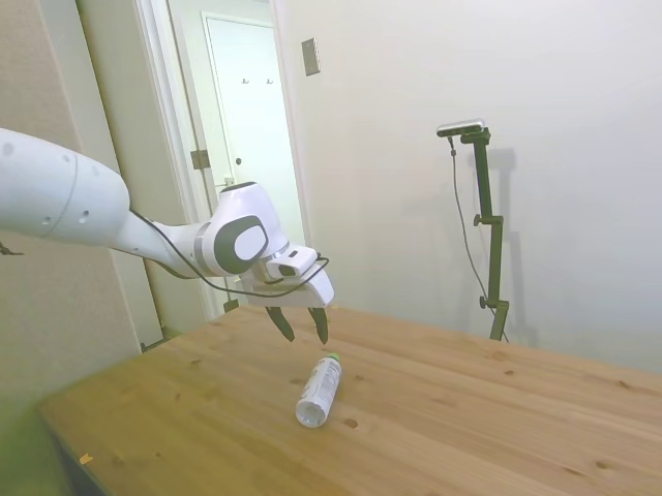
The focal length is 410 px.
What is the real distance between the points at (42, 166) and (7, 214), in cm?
5.9
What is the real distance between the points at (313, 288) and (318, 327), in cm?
10.6
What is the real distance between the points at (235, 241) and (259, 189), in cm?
12.2
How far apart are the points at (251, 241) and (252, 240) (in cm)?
0.3
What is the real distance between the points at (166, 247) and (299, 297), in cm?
25.1
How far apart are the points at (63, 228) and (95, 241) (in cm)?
4.4
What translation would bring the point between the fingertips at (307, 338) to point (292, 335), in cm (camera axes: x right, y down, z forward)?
-3.4, -0.2, 2.0
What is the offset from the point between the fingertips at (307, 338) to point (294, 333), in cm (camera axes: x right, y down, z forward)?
-3.0, -0.5, 2.6
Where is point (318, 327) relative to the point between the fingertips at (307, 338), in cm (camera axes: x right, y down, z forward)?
2.3, -3.4, -5.1
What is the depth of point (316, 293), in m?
0.740
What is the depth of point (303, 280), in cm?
72.8
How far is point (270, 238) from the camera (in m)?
0.724
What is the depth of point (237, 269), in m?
0.651
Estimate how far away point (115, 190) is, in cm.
49.1
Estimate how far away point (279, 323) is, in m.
0.853
